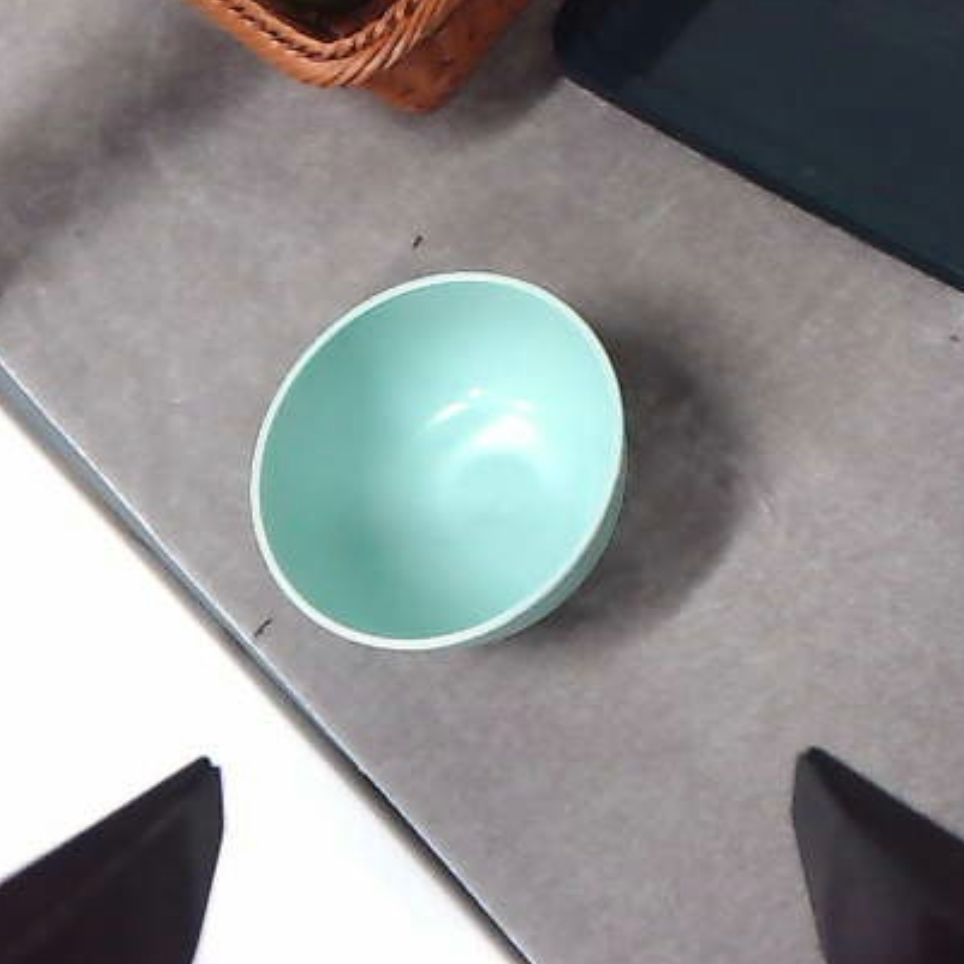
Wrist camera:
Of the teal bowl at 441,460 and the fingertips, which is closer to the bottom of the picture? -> The fingertips are closer to the bottom edge than the teal bowl at 441,460.
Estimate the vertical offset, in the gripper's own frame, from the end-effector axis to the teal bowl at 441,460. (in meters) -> It's 0.043 meters down.
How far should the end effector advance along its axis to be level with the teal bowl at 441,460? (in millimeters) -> Close to 257 millimeters.
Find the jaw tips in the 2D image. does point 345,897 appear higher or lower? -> Point 345,897 is lower in the 2D image.
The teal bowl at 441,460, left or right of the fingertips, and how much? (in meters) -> About 0.023 meters left, I think.
